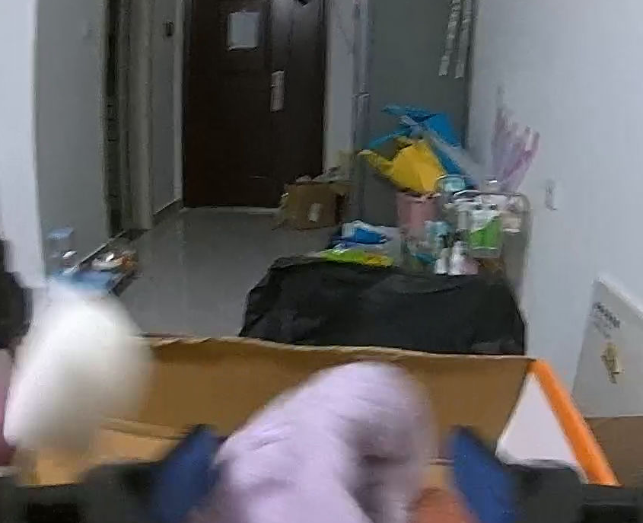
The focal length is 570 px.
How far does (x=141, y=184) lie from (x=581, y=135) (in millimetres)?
3044

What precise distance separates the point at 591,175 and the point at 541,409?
1.205m

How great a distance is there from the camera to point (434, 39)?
2615 millimetres

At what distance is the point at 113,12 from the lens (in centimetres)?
320.1

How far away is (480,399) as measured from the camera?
0.962 feet

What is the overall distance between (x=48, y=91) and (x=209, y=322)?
4.508 ft

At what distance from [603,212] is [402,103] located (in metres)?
1.655

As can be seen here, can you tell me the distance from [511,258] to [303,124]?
9.817 ft

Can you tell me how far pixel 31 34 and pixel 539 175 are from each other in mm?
2200

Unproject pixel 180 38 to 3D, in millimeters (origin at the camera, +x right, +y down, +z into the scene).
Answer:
(-1148, -1834, 4297)

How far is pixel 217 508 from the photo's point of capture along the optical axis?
0.109m

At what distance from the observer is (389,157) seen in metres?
2.589

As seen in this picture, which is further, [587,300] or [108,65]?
[108,65]

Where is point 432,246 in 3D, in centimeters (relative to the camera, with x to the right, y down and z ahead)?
(42.3, -6.0, 214.2)

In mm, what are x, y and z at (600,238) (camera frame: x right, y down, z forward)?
(662, -63, 1238)

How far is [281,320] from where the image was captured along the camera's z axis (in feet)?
3.379

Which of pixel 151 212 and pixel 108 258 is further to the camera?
pixel 151 212

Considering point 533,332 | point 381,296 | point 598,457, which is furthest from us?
point 533,332

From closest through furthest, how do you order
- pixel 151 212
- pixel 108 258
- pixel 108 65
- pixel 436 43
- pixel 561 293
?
pixel 561 293
pixel 436 43
pixel 108 258
pixel 108 65
pixel 151 212

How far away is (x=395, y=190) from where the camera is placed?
2.689 meters

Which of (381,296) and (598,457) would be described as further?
(381,296)

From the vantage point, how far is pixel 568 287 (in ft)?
4.604

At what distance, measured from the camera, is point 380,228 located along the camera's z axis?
2.800 metres
